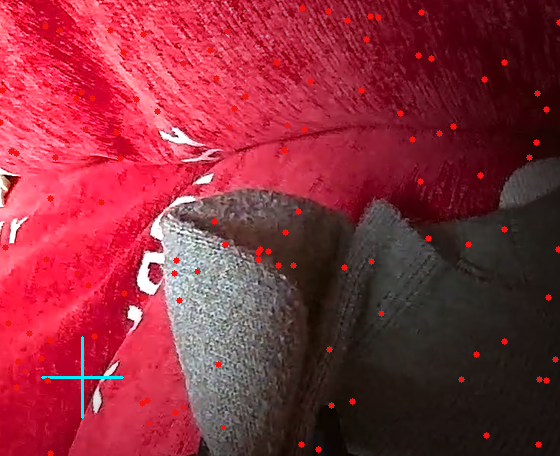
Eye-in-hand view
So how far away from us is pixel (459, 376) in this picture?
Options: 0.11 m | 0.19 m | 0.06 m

0.11 m

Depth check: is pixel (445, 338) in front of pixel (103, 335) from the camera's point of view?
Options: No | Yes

Yes

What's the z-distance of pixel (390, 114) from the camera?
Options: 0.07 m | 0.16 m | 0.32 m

0.16 m

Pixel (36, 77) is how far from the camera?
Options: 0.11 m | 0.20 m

0.20 m

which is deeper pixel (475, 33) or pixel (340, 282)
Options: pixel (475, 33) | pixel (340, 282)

pixel (340, 282)

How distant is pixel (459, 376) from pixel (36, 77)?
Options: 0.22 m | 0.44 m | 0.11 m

0.22 m

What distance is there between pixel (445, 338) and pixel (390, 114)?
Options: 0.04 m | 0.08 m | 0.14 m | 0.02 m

0.08 m

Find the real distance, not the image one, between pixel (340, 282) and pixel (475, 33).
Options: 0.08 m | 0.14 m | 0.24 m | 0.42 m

0.08 m

